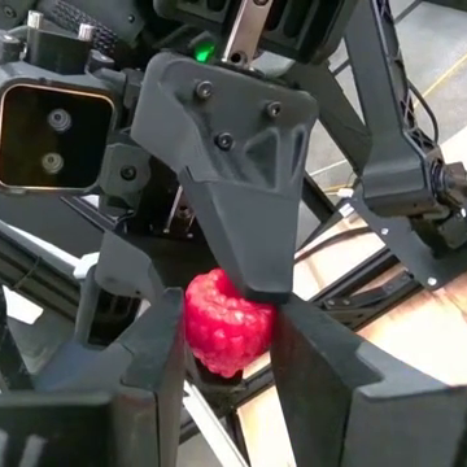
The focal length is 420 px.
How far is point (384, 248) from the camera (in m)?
0.556
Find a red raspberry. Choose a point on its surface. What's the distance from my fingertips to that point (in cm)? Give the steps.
Where the fingertips would meet: pixel (232, 306), depth: about 10.9 cm
Red raspberry: pixel (230, 322), depth: about 9.7 cm
Forward = object depth - fingertip depth = 9.7 - 10.9 = -1.2 cm
Right of the fingertips: about -0.2 cm
Down from the fingertips: about 0.2 cm
Straight-line distance = sqrt(forward^2 + right^2 + down^2) = sqrt((-1.2)^2 + (-0.2)^2 + 0.2^2) = 1.2 cm
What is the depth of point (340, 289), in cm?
56.2
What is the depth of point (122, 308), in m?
0.187
